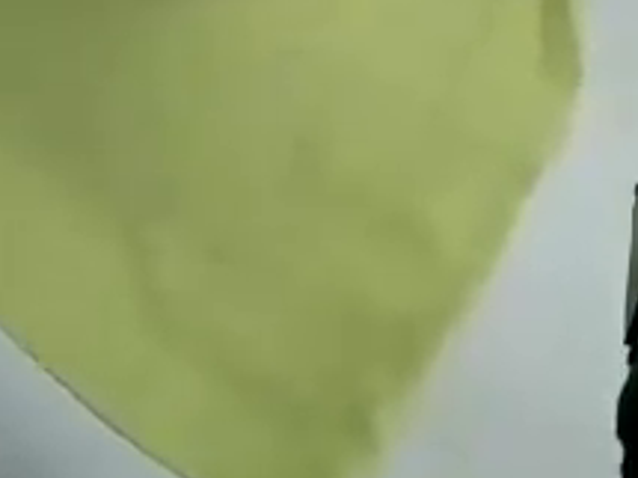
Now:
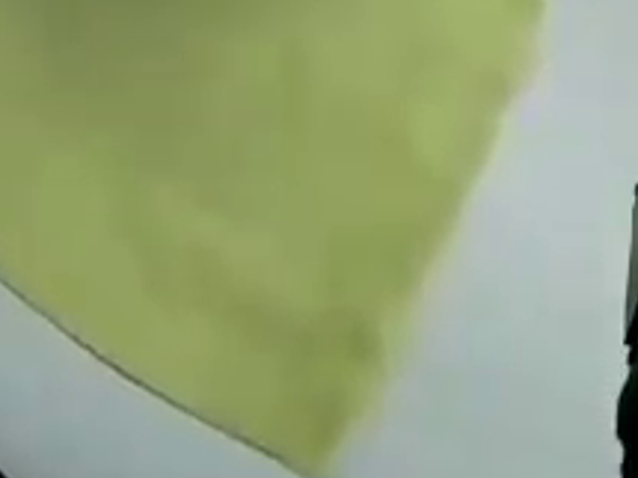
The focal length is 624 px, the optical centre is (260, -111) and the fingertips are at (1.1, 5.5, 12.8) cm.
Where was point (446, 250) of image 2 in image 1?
[452, 335]
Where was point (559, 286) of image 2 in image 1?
[568, 367]
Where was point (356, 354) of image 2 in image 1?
[351, 432]
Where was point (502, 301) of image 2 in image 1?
[504, 389]
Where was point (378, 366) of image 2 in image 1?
[373, 451]
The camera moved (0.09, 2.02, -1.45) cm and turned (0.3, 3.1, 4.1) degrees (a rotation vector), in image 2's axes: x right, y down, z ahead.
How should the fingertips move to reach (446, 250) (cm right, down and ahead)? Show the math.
Match in image 1: (452, 335)
Lens distortion: too large to triangulate
Estimated depth: about 16.6 cm
Right of the camera: about 5.8 cm
Down from the camera: about 11.3 cm
Offset = (right, down, depth) - fingertips = (5.8, 11.3, 16.6) - (1.1, 5.5, 12.8) = (4.7, 5.8, 3.8) cm
If I closed now, would that point be between the fingertips? no
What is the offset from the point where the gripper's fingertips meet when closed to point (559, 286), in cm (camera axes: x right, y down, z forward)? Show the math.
Match in image 1: (568, 367)
Lens distortion: too large to triangulate
Estimated depth: about 14.9 cm
Right of the camera: about 9.3 cm
Down from the camera: about 12.4 cm
Offset = (right, down, depth) - fingertips = (9.3, 12.4, 14.9) - (1.1, 5.5, 12.8) = (8.2, 6.9, 2.1) cm
If I closed now, would that point be between the fingertips? no
